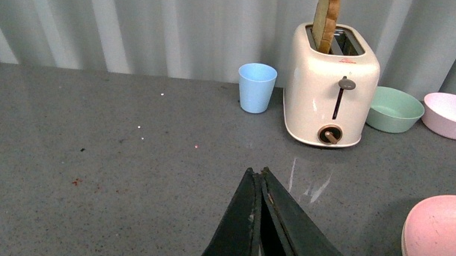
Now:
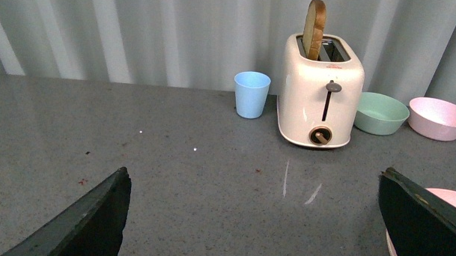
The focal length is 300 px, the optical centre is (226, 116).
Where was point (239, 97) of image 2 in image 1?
[244, 91]
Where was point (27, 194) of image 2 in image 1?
[17, 196]
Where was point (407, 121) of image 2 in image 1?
[421, 118]
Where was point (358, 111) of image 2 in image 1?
[370, 109]
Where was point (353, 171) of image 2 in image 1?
[363, 173]
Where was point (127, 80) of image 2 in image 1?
[126, 70]
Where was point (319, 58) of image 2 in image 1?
[330, 51]
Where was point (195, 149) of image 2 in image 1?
[196, 146]
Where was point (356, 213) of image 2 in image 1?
[367, 220]
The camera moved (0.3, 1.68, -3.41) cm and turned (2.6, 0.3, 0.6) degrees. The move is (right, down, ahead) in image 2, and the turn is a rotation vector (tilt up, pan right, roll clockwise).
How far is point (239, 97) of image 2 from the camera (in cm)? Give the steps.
Same point in image 1: (244, 91)
Lens distortion: small
Without the rotation = (244, 91) rotated by (-2.6, -0.3, -0.6) degrees = (242, 104)
Parallax in y = 104 − 97 = 7 px, too small to triangulate
Estimated depth ≈ 62.9 cm
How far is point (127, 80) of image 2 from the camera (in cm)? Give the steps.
Same point in image 1: (126, 70)
Lens distortion: small
Without the rotation = (126, 70) rotated by (-2.6, -0.3, -0.6) degrees = (124, 85)
Parallax in y = 85 − 80 = 5 px, too small to triangulate
Estimated depth ≈ 78.8 cm
